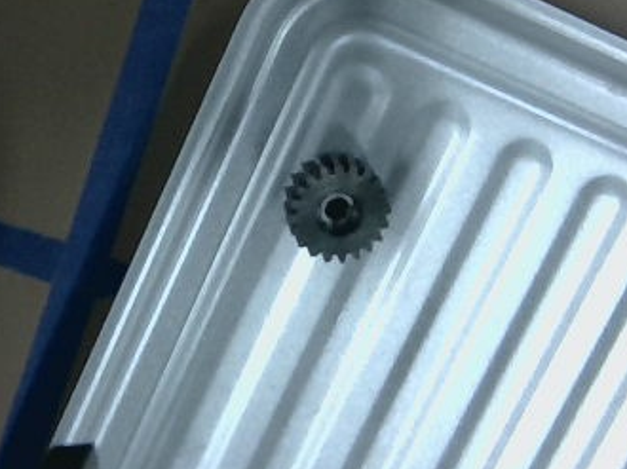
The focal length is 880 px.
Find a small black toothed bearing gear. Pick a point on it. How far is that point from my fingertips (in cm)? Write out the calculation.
Where the fingertips would meet: at (361, 460), depth ≈ 16.0 cm
Small black toothed bearing gear: at (337, 204), depth ≈ 18.9 cm
Forward = object depth - fingertip depth = 18.9 - 16.0 = 2.9 cm
Right of the fingertips ≈ -0.3 cm
Down from the fingertips ≈ -4.4 cm
Straight-line distance = √(forward² + right² + down²) = √(2.9² + (-0.3)² + (-4.4)²) = 5.3 cm
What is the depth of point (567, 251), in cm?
19.8
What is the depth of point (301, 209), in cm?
18.8
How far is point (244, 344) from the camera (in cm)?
19.8
